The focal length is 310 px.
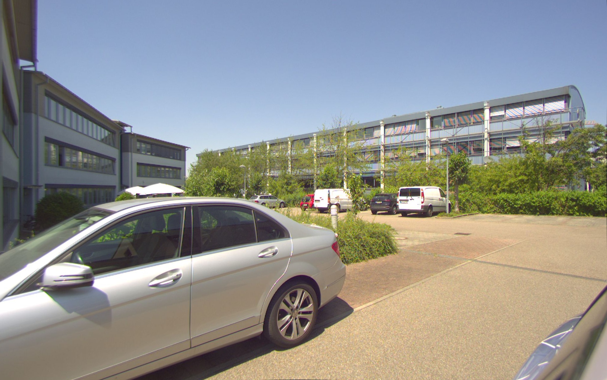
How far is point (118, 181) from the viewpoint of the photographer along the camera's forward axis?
39.6 metres

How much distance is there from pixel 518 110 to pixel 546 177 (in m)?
13.0

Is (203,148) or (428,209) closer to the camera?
(428,209)

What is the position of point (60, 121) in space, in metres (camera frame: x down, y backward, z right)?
(-5.20, -26.25, -19.95)

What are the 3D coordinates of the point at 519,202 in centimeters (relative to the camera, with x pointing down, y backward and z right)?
(98, -1975, 1388)

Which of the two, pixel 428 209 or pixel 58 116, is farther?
pixel 58 116

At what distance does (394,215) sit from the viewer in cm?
2039

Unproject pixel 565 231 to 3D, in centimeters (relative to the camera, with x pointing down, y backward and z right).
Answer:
(162, -1162, 987)

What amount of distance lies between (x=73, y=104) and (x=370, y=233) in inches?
1150

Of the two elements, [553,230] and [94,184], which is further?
[94,184]

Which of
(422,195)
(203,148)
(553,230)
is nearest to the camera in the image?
(553,230)

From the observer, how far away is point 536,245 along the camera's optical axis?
8740 mm

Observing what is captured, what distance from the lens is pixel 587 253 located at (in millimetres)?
7638

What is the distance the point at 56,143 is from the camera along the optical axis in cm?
2392

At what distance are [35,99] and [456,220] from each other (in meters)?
27.0

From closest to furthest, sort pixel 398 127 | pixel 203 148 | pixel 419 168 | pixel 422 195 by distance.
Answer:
pixel 422 195, pixel 419 168, pixel 398 127, pixel 203 148

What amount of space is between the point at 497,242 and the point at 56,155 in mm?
28699

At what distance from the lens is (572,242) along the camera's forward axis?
9328 mm

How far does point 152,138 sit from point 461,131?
4200 cm

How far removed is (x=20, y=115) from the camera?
17.7m

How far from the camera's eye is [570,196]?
18.3 metres

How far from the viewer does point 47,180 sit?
2221 centimetres

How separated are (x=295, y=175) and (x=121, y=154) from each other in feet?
78.3
